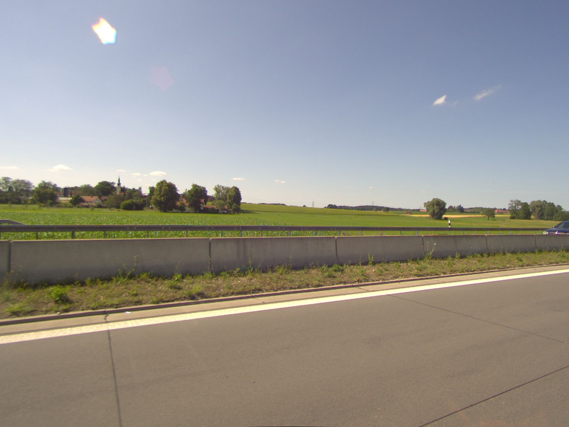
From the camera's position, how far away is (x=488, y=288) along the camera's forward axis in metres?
7.45

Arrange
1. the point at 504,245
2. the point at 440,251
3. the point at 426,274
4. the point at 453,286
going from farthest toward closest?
the point at 504,245 → the point at 440,251 → the point at 426,274 → the point at 453,286

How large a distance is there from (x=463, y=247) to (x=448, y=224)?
756 inches

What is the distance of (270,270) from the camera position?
7720 millimetres

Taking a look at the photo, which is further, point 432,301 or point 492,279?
point 492,279

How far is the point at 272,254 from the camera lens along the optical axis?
856cm

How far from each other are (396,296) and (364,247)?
3551 mm

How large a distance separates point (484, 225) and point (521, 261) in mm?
23318

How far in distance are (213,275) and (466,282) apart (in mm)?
5863

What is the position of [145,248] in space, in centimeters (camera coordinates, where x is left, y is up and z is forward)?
(282, -69, 718)

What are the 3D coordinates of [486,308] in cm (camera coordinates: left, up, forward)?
(-341, -154, 582)

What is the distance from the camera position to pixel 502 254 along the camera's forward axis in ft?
40.3

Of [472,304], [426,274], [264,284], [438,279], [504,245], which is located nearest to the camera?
[472,304]

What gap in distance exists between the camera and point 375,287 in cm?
733

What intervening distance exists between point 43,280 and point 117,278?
1.14 metres

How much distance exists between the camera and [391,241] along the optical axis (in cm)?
1061

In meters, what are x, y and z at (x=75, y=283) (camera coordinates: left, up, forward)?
(3.67, -1.17, 6.22)

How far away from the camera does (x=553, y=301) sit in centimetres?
643

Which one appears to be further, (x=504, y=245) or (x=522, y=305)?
(x=504, y=245)

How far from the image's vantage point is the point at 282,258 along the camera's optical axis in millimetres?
8654

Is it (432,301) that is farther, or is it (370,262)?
(370,262)

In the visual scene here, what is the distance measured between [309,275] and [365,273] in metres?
1.53

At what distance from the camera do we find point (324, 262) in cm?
903
